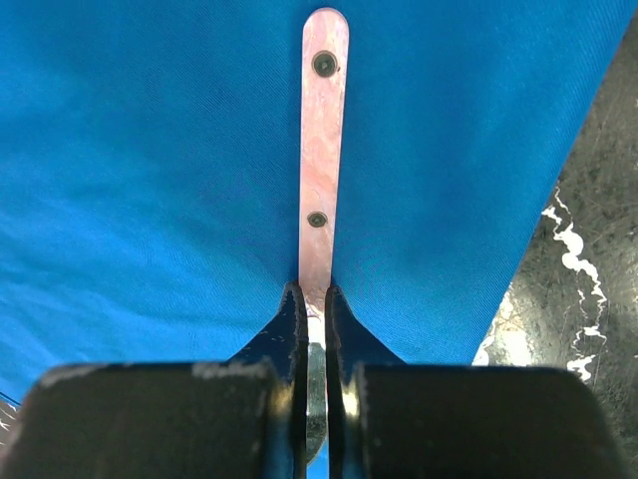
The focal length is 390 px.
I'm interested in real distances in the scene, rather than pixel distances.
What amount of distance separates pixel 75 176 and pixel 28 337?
4.43 inches

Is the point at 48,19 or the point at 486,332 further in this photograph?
the point at 486,332

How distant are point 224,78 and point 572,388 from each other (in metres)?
0.108

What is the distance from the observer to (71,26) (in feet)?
0.351

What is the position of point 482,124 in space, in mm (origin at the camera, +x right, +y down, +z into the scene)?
(43, -32, 105)

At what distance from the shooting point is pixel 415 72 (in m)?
0.101

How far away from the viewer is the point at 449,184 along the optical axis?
0.383ft

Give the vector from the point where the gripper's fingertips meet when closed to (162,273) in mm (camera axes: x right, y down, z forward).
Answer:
(-63, -7, 8)

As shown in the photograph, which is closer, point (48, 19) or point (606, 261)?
point (48, 19)

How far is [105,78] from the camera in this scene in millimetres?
114

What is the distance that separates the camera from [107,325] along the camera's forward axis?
0.597 ft

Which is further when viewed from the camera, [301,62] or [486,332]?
[486,332]

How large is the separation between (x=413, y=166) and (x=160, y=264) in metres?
0.104

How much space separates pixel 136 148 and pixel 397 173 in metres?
0.084

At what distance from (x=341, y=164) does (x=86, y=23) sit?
0.080 m

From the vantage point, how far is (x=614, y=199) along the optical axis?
0.386 ft

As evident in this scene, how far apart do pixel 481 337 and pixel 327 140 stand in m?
0.098

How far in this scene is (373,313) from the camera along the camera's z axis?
0.153m

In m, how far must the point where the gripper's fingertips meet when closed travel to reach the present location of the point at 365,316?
0.021

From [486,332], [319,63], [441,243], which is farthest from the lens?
[486,332]

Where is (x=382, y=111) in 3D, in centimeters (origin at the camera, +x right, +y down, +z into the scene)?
(1.6, -3.7, 10.8)

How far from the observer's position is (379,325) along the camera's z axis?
0.513ft

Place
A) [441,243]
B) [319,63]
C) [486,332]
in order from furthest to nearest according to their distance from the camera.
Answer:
[486,332] > [441,243] > [319,63]

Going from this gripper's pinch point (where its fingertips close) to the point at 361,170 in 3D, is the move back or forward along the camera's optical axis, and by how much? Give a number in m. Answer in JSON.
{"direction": "back", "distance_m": 0.030}

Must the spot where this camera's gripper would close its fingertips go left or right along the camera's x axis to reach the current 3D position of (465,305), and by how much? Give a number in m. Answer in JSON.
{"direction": "right", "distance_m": 0.054}

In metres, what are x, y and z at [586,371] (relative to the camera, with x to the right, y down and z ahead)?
(0.110, 0.053, 0.161)

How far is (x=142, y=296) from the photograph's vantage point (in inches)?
6.58
